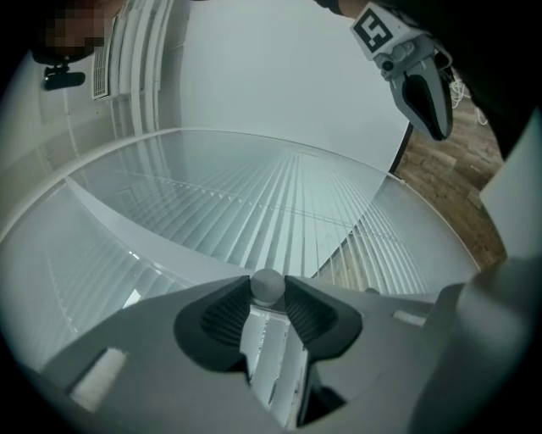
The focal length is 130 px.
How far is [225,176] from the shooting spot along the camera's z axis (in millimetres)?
308

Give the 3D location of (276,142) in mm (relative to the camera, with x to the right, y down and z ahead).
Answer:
(33, -427, 675)

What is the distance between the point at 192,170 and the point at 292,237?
31.9cm

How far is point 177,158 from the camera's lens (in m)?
0.363

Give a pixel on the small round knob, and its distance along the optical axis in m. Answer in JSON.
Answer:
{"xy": [268, 286], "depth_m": 0.105}

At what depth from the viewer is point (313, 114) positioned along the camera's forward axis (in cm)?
65.6

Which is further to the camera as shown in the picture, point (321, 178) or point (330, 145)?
point (330, 145)

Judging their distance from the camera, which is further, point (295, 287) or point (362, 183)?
point (362, 183)

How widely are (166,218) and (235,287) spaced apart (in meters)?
0.185

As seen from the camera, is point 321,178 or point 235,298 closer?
point 235,298

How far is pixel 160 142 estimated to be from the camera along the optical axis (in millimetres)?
521

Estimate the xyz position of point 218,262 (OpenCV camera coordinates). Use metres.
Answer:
(-0.053, 0.047, 0.122)

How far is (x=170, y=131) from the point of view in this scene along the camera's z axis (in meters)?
0.779

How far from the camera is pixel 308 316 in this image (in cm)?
7.5

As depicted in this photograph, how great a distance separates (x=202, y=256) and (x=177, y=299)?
0.231 feet

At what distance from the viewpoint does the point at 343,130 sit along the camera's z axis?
0.654 metres

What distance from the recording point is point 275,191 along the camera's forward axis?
28.9 centimetres

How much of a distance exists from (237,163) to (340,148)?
716 millimetres
